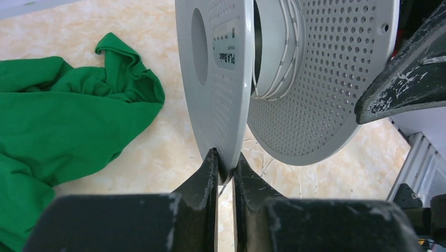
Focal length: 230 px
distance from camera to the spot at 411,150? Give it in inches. 24.8 inches, roughly.
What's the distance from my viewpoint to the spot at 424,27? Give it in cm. It's roughly 9.5 centimetres from the lens.
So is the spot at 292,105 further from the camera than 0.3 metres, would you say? no
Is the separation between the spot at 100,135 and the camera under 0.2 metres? no
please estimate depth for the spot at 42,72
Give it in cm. The spot at 42,72 sits about 30.8 centimetres away.
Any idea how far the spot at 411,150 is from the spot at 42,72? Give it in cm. It comes to 84.8 centimetres.
